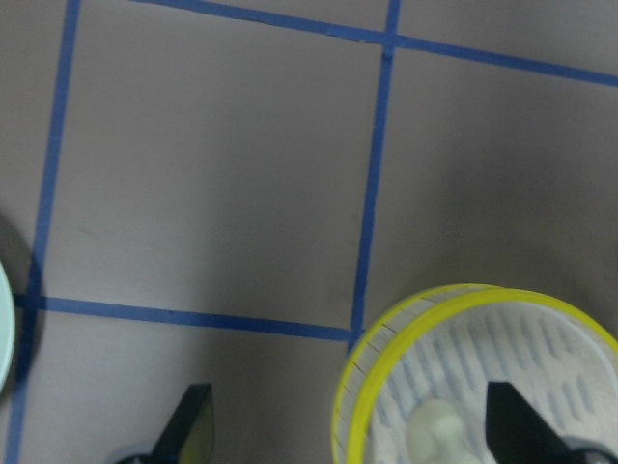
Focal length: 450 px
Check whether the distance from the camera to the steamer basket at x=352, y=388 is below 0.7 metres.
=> yes
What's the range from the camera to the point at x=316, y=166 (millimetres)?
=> 352 millimetres
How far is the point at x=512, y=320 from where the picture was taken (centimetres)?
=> 31.5 centimetres
